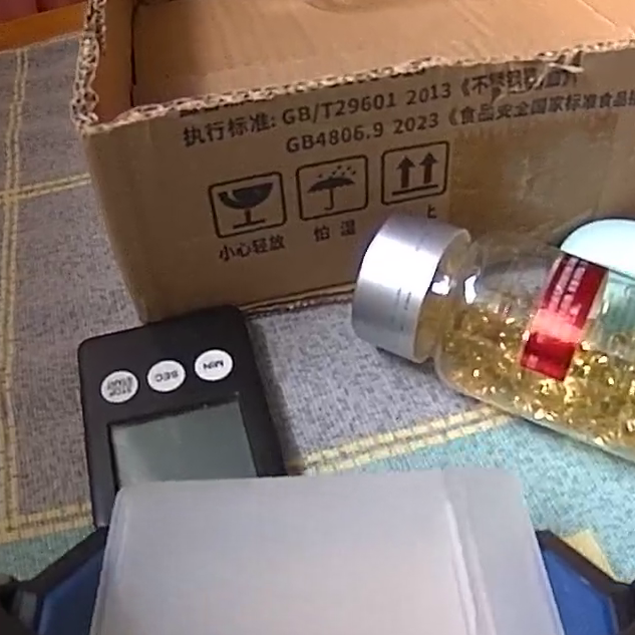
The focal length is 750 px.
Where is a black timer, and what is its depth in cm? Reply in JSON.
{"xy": [177, 412], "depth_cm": 20.7}
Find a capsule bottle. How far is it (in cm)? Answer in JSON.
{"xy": [538, 342], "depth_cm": 18.1}
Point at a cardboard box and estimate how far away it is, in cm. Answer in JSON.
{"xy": [437, 151], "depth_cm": 20.7}
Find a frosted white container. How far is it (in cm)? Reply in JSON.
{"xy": [327, 603], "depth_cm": 11.0}
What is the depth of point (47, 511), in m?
0.197
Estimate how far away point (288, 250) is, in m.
0.222
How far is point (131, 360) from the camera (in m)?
0.219
